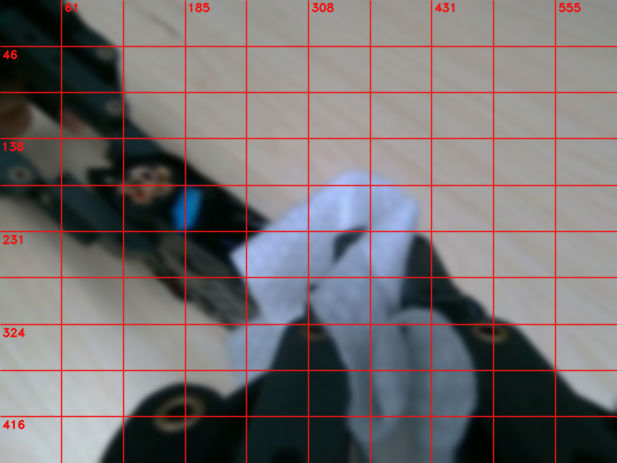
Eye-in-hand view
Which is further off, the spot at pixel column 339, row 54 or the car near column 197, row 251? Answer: The spot at pixel column 339, row 54.
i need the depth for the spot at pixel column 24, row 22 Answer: 6.1 in.
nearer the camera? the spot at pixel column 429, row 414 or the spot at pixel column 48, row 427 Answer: The spot at pixel column 429, row 414.
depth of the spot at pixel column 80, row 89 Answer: 6.1 in.
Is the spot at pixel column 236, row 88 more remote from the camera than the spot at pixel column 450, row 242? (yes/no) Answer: Yes.
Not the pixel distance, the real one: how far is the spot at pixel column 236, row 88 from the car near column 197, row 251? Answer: 7.1 in.
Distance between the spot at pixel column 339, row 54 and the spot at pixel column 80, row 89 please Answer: 7.9 in.
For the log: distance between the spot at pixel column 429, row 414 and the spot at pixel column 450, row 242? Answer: 6.2 in.
